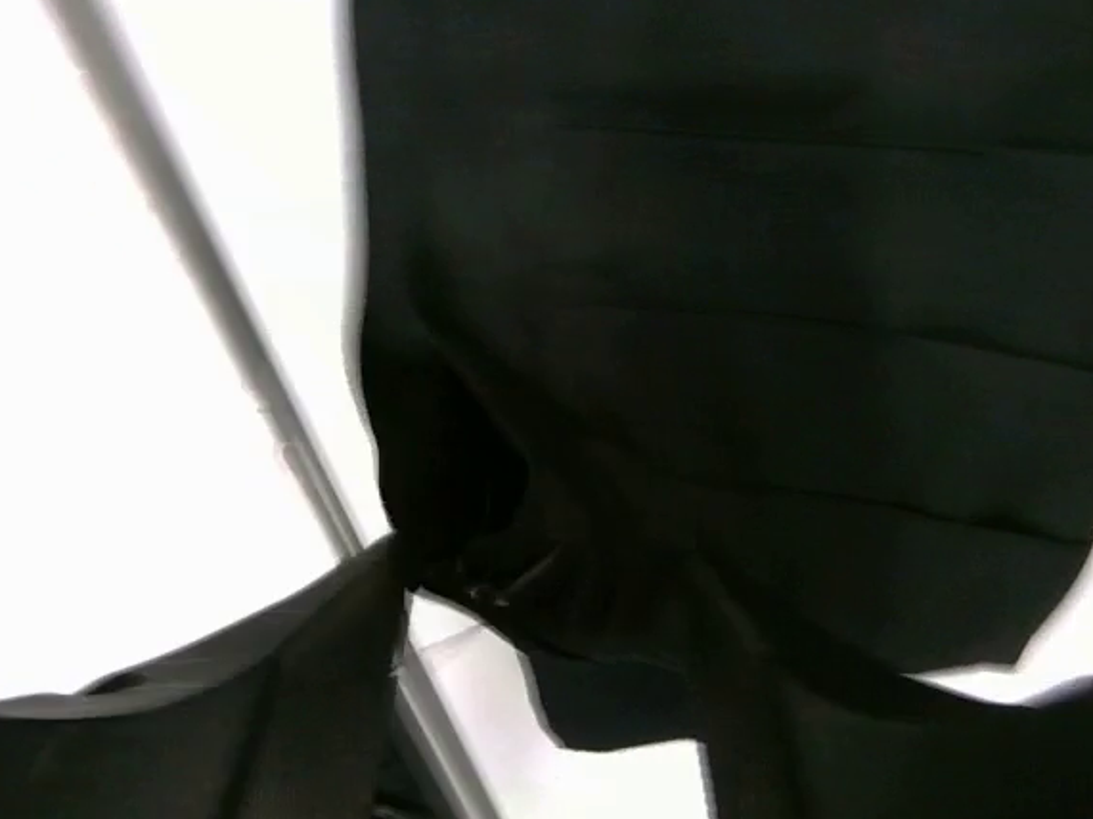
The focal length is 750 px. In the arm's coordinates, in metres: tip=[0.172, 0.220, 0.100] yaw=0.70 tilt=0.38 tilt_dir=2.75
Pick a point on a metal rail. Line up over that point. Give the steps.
Metal rail: at (92, 37)
Where the gripper would land: (601, 387)
Gap right in the image ≈ -0.143 m
Gap up in the image ≈ 0.086 m
Image right, in the arm's axes = (cos(yaw), sin(yaw)) = (cos(0.70), sin(0.70)) = (0.765, 0.644)
Image up, in the arm's axes = (-sin(yaw), cos(yaw)) = (-0.644, 0.765)
Move = gap right · image right + gap up · image up = -0.143 · (0.765, 0.644) + 0.086 · (-0.644, 0.765) = (-0.165, -0.026) m
New position = tip + move = (0.172, 0.220) + (-0.165, -0.026) = (0.007, 0.194) m
Length of the move = √((-0.165)² + (-0.026)²) = 0.167 m
Lined up before moving (within 0.02 m)? 0.167 ≥ 0.02, so no
